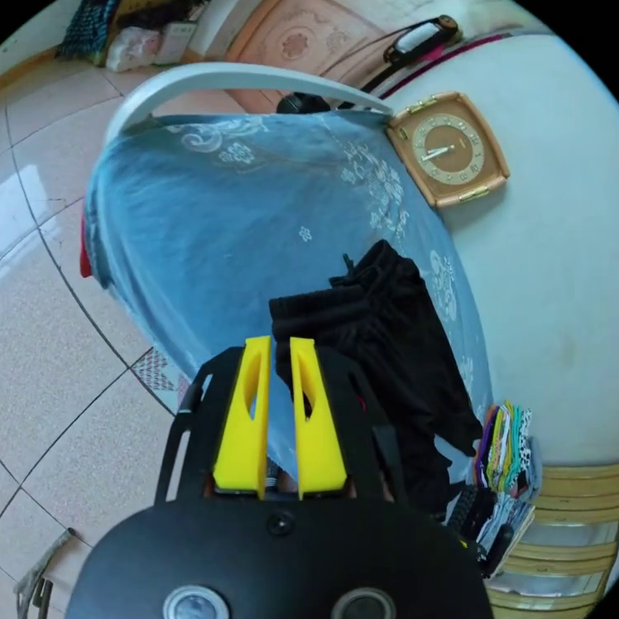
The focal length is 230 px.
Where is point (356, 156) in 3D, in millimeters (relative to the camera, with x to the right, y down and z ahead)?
(193, -597, 810)

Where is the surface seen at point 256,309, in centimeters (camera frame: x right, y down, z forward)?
(-10.0, -0.2, 43.2)

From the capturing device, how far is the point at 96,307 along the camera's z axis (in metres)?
0.804

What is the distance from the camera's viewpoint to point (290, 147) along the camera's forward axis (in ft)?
1.905

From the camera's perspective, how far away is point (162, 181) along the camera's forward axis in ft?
1.147

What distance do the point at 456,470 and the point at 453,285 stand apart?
3.461ft

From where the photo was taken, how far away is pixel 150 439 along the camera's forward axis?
2.708 feet

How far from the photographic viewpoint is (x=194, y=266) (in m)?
0.372

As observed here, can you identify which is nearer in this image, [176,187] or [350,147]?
[176,187]

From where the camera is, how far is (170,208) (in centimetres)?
35.5

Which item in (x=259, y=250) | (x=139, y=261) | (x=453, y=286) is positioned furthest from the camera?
(x=453, y=286)

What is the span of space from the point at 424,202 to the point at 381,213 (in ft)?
1.830

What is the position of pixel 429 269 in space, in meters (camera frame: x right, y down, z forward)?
(0.545, -0.195, 0.999)

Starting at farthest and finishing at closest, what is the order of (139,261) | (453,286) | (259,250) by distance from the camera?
(453,286) > (259,250) > (139,261)

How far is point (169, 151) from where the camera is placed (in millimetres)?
355

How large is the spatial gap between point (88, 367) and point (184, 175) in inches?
38.62

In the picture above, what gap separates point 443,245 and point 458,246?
0.301 metres

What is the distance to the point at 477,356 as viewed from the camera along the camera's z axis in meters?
1.350

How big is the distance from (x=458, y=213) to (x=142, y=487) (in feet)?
7.734

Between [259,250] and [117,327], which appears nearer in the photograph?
[259,250]

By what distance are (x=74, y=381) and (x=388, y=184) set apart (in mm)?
1655

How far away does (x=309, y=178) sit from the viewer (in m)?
0.608

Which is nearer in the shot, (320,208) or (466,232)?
(320,208)
